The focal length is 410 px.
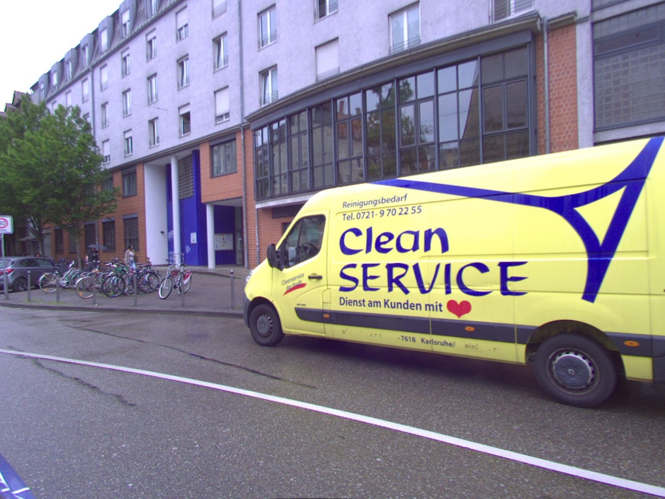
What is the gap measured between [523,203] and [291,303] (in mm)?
3387

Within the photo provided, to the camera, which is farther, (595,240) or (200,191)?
(200,191)

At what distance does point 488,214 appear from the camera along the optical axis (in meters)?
4.51

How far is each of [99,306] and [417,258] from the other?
411 inches

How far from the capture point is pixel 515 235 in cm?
432

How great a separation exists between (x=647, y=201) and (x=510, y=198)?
112 cm

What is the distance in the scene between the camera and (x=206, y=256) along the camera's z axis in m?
24.5

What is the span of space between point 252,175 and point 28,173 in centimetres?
1440

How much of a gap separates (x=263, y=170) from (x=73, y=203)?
14.0 meters

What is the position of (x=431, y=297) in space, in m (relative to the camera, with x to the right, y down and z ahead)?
(1.14, 0.53, 4.83)

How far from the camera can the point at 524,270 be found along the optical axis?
4226mm

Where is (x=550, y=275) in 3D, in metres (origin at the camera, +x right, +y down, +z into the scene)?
(2.10, 0.24, 4.09)

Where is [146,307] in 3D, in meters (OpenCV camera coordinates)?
(-5.14, 1.57, 11.27)

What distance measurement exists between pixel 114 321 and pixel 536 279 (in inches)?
367

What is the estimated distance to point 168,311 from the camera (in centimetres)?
1060

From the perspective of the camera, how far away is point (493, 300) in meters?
4.40

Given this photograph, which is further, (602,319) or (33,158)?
(33,158)

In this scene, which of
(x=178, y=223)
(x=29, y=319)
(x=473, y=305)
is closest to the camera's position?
(x=473, y=305)

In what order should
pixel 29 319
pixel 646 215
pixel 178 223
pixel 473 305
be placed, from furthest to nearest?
pixel 178 223
pixel 29 319
pixel 473 305
pixel 646 215

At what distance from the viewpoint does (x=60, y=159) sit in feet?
75.3

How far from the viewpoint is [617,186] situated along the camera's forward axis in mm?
3863

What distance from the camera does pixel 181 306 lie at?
447 inches

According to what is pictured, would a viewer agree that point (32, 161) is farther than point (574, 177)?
Yes
